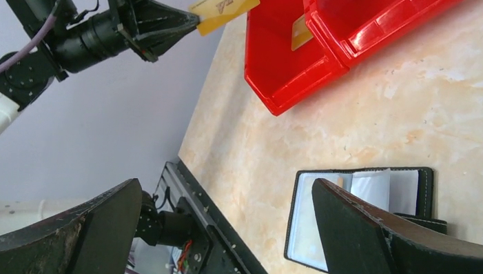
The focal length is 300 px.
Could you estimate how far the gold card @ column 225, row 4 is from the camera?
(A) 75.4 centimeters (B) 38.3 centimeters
B
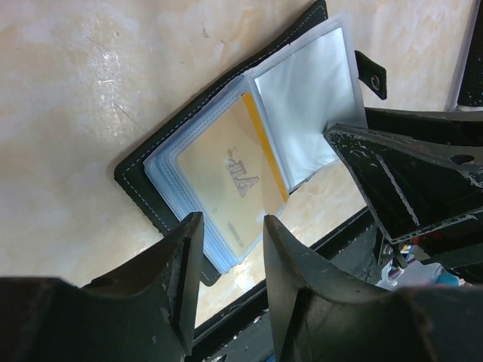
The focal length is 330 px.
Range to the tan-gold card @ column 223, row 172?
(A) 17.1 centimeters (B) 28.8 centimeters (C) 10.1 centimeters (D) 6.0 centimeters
A
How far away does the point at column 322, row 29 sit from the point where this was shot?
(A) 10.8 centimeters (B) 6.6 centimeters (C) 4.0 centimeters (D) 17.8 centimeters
D
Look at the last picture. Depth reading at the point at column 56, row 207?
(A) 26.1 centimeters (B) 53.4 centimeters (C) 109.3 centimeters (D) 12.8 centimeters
D
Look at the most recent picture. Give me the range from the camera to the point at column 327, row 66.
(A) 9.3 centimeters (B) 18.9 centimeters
B
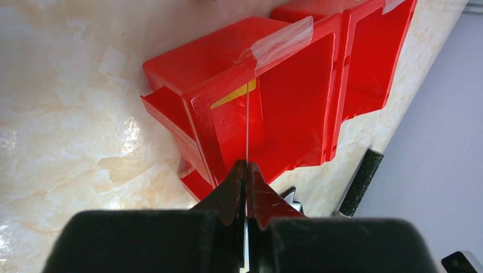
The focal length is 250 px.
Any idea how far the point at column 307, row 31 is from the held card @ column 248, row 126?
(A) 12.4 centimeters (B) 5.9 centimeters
A
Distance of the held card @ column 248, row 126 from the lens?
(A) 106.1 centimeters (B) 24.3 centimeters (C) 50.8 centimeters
B
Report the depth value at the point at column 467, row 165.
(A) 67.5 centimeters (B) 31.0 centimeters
A
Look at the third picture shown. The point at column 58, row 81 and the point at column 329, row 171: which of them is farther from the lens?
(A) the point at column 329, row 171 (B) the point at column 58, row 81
A
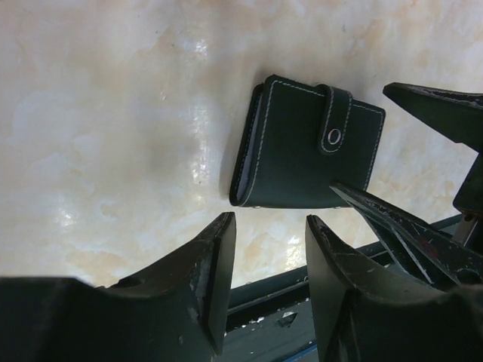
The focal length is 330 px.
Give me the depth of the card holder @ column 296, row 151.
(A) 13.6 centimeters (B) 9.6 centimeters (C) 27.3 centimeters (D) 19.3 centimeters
D
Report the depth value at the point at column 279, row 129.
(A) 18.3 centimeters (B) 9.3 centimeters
A
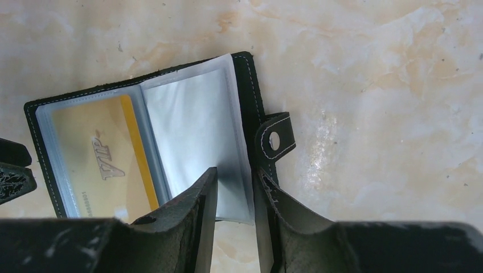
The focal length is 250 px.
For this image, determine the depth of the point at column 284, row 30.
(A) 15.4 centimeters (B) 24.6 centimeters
A
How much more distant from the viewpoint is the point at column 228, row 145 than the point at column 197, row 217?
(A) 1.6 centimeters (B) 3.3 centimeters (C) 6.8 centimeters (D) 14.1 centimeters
C
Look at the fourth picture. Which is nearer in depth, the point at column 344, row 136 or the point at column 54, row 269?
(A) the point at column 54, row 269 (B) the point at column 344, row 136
A
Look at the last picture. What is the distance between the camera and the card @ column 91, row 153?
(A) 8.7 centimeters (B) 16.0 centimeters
B
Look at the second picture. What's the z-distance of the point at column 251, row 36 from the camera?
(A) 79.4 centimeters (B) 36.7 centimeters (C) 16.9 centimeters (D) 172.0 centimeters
C
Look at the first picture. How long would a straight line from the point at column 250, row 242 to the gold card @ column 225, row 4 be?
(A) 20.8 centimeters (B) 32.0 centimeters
B
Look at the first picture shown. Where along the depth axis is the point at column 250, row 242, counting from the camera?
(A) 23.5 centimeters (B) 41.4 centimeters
B
